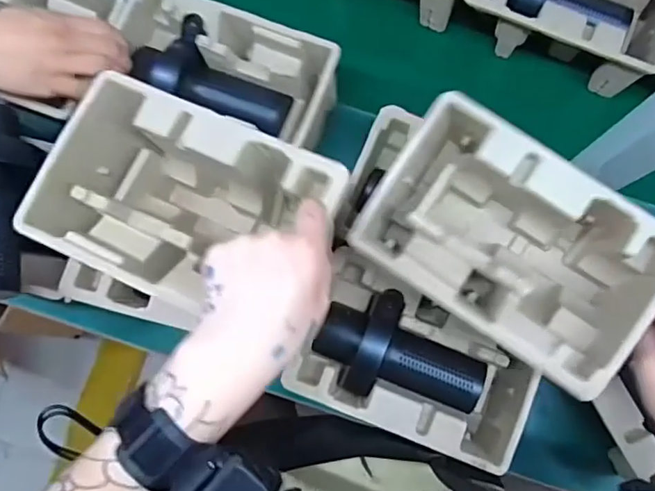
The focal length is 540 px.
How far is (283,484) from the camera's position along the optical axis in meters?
0.318

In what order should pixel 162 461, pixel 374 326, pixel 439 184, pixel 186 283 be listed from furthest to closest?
pixel 374 326 → pixel 439 184 → pixel 186 283 → pixel 162 461

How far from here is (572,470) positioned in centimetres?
57.7

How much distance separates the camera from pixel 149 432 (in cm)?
31.5

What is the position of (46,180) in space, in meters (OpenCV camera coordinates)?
(-0.215, -0.051, 0.448)

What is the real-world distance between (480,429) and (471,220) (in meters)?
0.237

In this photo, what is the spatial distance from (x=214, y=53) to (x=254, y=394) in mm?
381

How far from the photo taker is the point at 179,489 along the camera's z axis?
323mm

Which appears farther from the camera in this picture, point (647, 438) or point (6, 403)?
point (6, 403)

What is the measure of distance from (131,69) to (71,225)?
19.4 cm

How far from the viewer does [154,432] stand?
1.031 feet

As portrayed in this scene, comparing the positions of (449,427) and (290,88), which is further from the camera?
(290,88)

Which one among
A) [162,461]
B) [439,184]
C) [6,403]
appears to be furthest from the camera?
[6,403]

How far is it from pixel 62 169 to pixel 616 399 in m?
0.523

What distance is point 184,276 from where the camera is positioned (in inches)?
16.06

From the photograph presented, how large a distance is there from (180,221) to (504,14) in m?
0.397

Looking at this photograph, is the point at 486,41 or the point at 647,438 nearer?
the point at 647,438

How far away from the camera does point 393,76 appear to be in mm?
715

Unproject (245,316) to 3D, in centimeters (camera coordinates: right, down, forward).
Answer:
(-4.7, 4.2, 33.1)

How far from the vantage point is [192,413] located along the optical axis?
0.316m

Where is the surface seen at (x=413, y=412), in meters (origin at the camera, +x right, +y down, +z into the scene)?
(0.082, 0.156, 0.496)

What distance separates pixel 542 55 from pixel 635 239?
0.345 m

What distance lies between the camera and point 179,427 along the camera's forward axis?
0.315 meters
